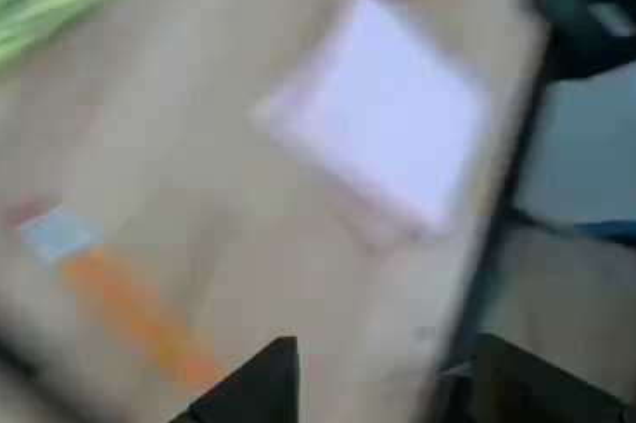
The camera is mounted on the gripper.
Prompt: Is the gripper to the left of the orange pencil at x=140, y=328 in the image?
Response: nope

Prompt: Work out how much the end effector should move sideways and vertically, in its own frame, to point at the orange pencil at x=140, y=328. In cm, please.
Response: left: 6.6 centimeters, down: 2.2 centimeters

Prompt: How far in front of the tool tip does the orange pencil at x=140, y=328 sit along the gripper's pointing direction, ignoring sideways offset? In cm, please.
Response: 5.3 centimeters

